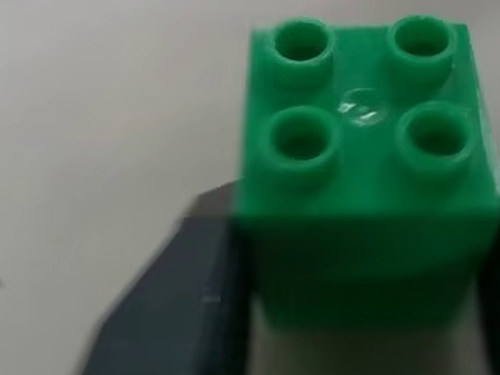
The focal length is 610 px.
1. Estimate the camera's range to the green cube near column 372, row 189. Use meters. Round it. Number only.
0.08
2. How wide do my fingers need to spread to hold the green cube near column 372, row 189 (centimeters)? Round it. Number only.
3
